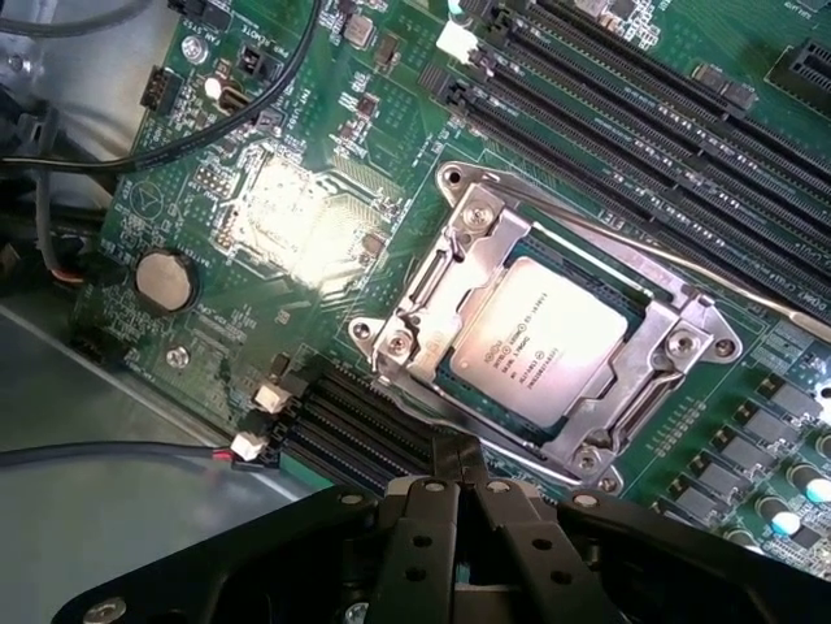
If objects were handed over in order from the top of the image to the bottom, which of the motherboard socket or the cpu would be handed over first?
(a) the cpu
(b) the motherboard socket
b
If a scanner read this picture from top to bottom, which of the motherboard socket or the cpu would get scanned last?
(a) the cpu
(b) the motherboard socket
a
